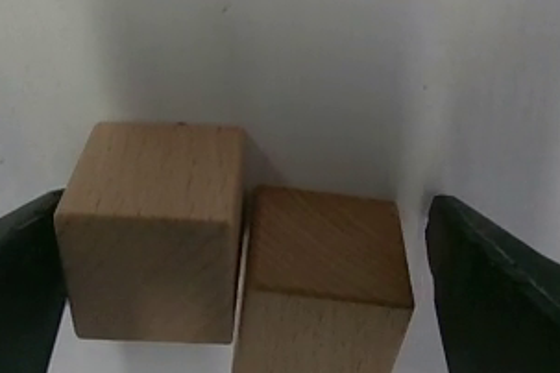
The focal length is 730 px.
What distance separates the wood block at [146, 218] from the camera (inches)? 4.7
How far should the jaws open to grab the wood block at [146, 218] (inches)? 1.2
